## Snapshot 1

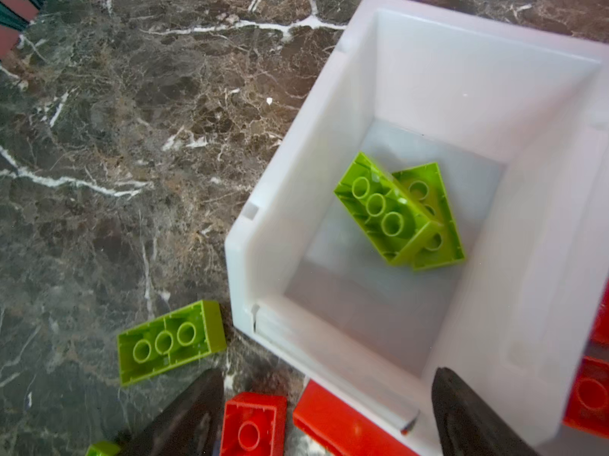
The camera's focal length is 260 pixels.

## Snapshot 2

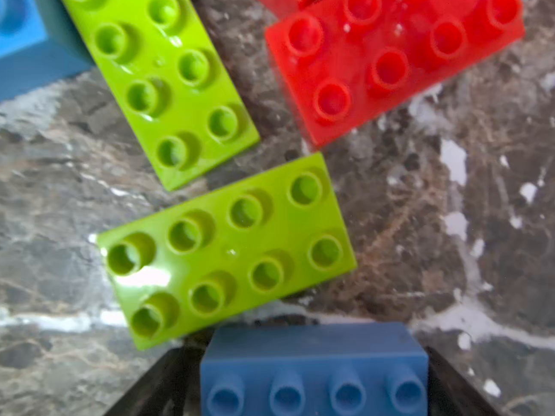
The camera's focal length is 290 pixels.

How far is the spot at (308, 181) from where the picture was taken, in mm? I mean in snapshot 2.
about 75 mm
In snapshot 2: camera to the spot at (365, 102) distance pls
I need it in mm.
about 75 mm
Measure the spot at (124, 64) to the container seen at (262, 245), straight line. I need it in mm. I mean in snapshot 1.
about 289 mm
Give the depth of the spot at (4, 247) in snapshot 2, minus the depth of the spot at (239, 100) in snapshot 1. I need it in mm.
-139 mm
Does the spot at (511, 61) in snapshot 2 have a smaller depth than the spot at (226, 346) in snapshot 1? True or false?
true
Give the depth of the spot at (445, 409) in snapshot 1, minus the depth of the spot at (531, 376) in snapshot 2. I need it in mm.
-24 mm
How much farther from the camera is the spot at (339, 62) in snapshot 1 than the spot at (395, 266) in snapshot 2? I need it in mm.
30 mm
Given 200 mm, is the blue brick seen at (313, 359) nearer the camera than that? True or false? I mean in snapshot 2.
true
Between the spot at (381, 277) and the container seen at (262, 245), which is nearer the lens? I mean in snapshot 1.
the container seen at (262, 245)
